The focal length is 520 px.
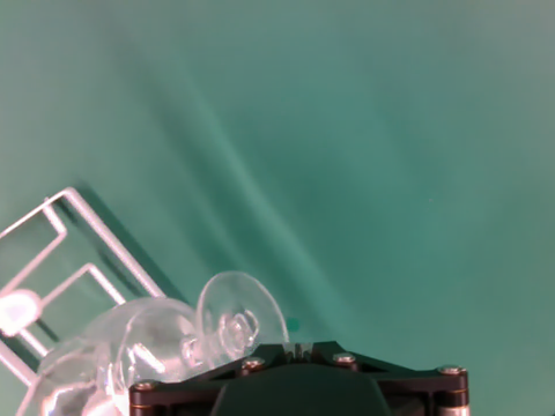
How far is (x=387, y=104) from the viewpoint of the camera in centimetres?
42.9

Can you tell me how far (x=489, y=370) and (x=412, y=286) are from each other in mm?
125

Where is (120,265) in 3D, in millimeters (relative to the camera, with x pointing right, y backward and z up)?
(-129, -440, -47)

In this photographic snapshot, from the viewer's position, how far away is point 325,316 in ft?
1.543

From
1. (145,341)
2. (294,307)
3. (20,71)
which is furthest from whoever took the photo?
(294,307)

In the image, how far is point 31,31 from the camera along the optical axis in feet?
1.290

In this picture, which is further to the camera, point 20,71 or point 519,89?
point 519,89

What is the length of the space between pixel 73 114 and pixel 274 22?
169 mm

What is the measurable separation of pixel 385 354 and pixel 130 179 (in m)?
0.278

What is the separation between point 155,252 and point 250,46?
0.184m

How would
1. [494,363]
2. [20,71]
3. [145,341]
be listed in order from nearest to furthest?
[20,71], [145,341], [494,363]

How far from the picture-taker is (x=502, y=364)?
0.500 meters

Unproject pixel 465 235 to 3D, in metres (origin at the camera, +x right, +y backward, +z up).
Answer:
(0.169, -0.463, -0.024)

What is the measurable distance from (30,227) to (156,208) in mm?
98

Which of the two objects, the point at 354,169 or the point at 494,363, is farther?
the point at 494,363

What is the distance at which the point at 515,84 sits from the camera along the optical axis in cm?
43.4

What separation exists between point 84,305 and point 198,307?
0.306ft

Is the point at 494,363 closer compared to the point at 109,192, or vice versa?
the point at 109,192

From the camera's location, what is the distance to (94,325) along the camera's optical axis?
44.9 cm

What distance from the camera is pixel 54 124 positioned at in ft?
1.345

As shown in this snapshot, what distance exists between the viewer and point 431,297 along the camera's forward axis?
47.5 centimetres

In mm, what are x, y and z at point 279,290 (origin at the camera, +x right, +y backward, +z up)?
(2, -460, -73)

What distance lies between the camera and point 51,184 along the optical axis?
42.1 cm
